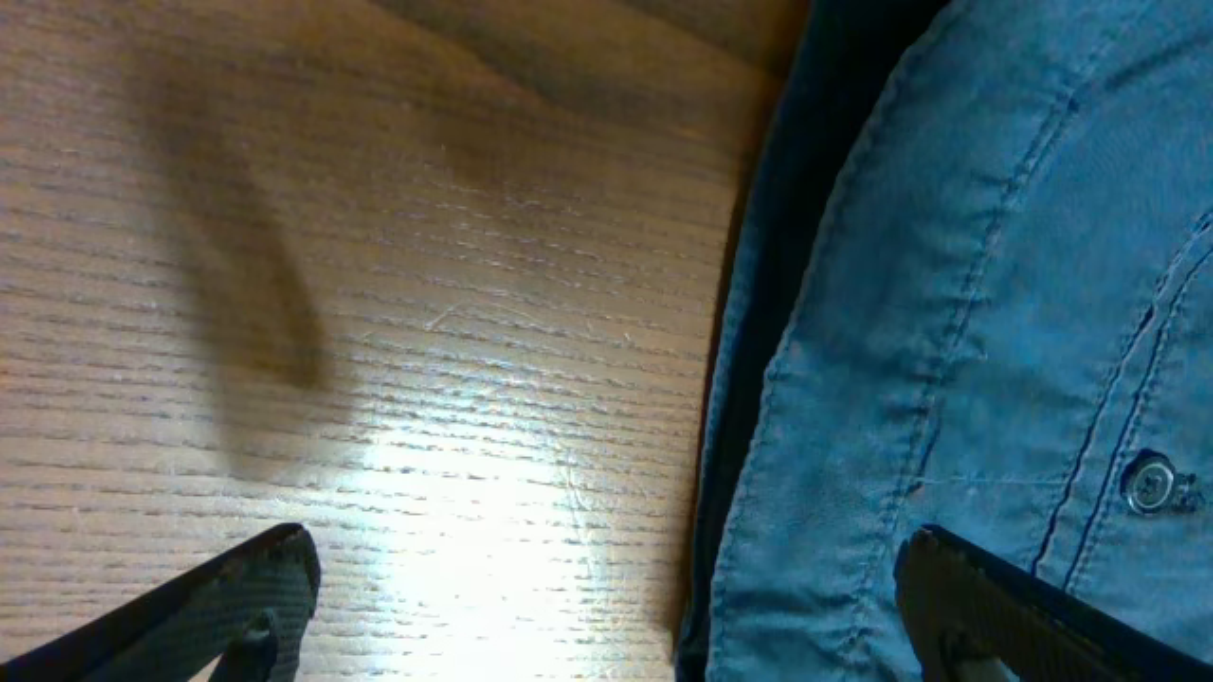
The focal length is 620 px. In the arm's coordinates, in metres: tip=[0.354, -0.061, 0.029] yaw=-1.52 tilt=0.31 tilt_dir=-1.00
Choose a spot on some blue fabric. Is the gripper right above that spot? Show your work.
Blue fabric: pixel (982, 351)
Where the gripper would land: (556, 446)
Error right in the picture ≈ 0.095 m
Error up in the picture ≈ 0.018 m
Picture right, in the arm's axes = (cos(yaw), sin(yaw)) = (cos(-1.52), sin(-1.52)) = (0.051, -0.999)
Picture up, in the arm's axes = (-sin(yaw), cos(yaw)) = (0.999, 0.051)
Move = error right × picture right + error up × picture up = 0.095 × (0.051, -0.999) + 0.018 × (0.999, 0.051) = (0.023, -0.094) m
Goal = tip + move = (0.354, -0.061) + (0.023, -0.094) = (0.377, -0.155) m
Length of the move = √(0.023² + (-0.094)²) = 0.097 m
Lined up (within 0.02 m)? 0.097 ≥ 0.02, so no
